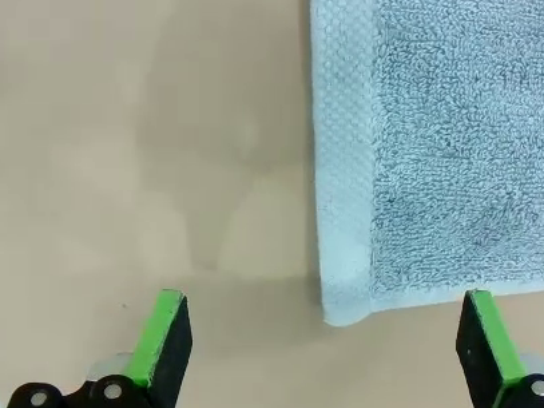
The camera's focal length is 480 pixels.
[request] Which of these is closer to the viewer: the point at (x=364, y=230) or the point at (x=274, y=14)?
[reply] the point at (x=274, y=14)
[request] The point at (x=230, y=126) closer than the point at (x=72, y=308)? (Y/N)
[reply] Y
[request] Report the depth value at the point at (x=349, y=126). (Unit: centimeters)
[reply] 14.2 centimetres
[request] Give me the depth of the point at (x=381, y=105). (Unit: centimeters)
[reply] 13.8 centimetres
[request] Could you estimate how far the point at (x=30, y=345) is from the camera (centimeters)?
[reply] 18.3 centimetres
